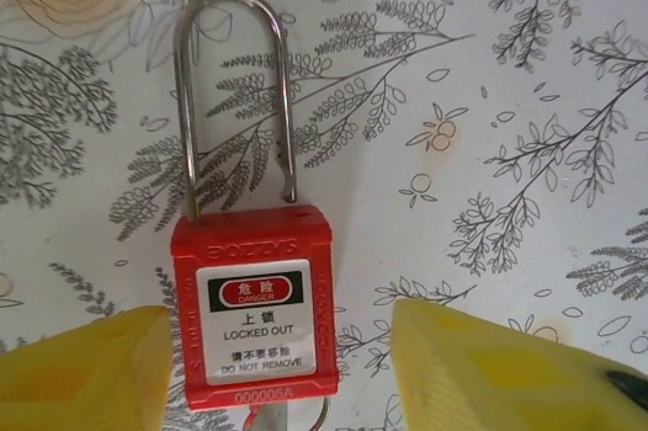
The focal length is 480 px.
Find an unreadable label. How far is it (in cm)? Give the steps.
Position in the image: (256, 307)
Edge pixels: (252, 264), (262, 378)
Span in pixels = sqrt((262 - 252)^2 + (378 - 264)^2) = 114 px
Actual span ≈ 2.9 cm
Distance = focal length * actual span / span in pixels = 480 * 2.9 / 114 = 12.2 cm
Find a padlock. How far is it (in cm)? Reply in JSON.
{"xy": [253, 270], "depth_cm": 11.5}
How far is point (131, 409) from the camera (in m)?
0.072
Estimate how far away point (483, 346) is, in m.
0.071
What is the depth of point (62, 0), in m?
0.122
